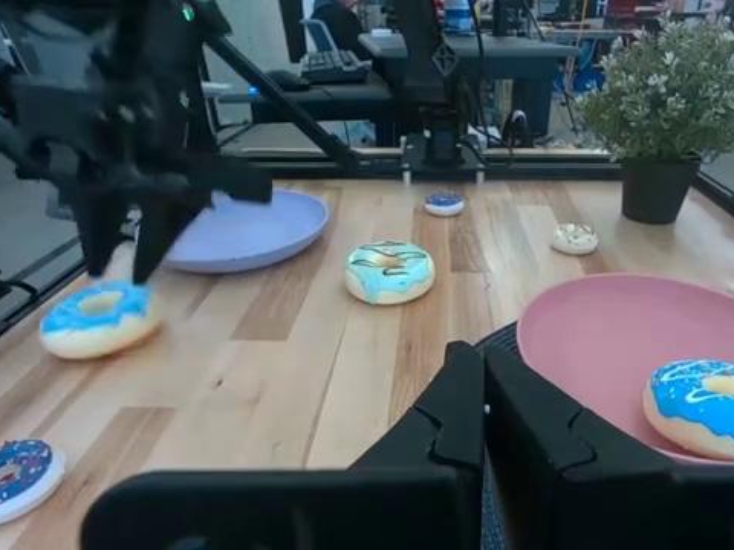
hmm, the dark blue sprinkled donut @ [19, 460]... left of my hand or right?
Left
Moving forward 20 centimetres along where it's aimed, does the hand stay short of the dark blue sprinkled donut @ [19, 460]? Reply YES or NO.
NO
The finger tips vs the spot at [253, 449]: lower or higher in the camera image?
Higher
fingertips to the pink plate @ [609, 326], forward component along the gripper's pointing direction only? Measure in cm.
24.7 centimetres
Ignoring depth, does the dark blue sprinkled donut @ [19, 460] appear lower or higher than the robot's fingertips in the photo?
Lower
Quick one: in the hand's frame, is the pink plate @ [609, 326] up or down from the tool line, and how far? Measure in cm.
11.3 centimetres down
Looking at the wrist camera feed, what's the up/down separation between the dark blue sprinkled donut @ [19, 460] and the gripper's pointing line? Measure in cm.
12.5 centimetres down
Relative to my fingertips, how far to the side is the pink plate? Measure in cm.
12.3 centimetres to the right
